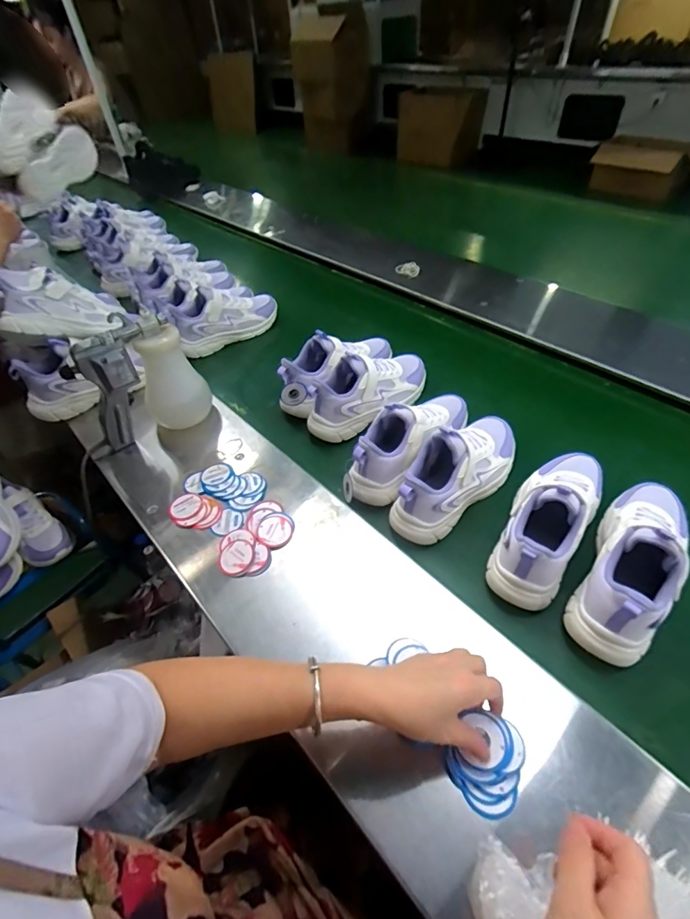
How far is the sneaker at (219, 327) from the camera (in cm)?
98.8
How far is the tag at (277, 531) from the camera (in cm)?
59.8
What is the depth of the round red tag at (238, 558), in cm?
57.2
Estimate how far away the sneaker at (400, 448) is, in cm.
66.9
